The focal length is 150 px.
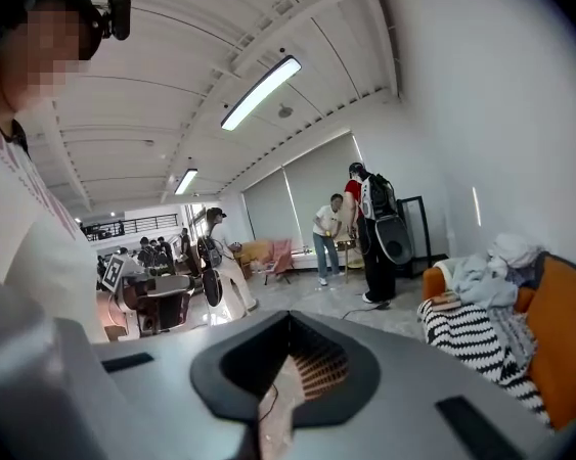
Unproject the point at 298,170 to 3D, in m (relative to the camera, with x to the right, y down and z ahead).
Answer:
(0.226, -1.334, 3.316)

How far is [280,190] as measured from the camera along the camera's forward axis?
12.015ft

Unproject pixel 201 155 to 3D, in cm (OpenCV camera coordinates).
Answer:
(-168.8, -146.0, 263.3)

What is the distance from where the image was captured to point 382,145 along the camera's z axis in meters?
2.113

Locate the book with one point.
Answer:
(444, 301)

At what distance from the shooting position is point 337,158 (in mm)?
2760

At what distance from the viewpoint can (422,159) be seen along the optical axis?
1.756 meters

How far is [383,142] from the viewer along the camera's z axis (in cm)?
209.0

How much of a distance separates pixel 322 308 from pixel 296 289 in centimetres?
86.4

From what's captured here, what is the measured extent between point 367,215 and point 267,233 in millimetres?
3011

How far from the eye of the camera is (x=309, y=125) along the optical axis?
265.2 centimetres

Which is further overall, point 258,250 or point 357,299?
point 258,250

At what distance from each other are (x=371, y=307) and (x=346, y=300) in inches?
14.55

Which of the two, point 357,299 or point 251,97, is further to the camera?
point 357,299

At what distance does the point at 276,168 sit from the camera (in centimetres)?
355.7

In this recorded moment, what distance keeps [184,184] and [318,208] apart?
2.848 m

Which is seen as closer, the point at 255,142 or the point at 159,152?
the point at 159,152

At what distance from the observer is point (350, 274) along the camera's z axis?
2.522 metres
